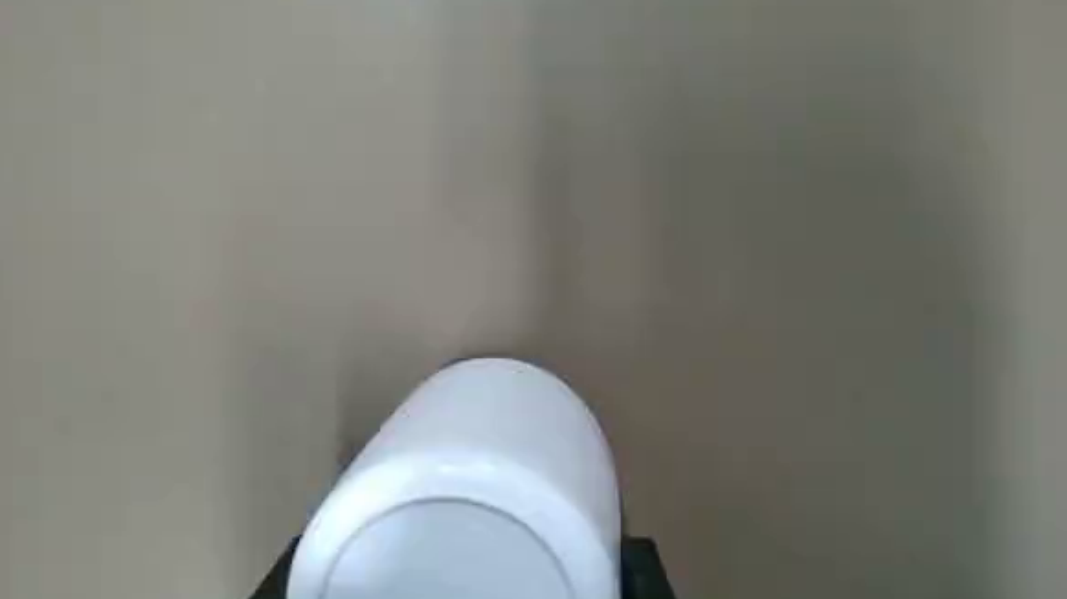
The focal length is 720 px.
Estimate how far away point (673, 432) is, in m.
0.21
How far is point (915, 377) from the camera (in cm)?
20.7
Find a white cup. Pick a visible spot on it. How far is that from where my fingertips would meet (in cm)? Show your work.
Where the fingertips would meet: pixel (477, 570), depth ≈ 15.6 cm
White cup: pixel (452, 581), depth ≈ 12.0 cm
Ahead = object depth − fingertip depth = 12.0 − 15.6 = -3.6 cm
Right of the fingertips ≈ -0.2 cm
Down from the fingertips ≈ -1.0 cm
Distance = √(ahead² + right² + down²) = √((-3.6)² + (-0.2)² + (-1.0)²) = 3.7 cm
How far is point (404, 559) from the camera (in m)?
0.12
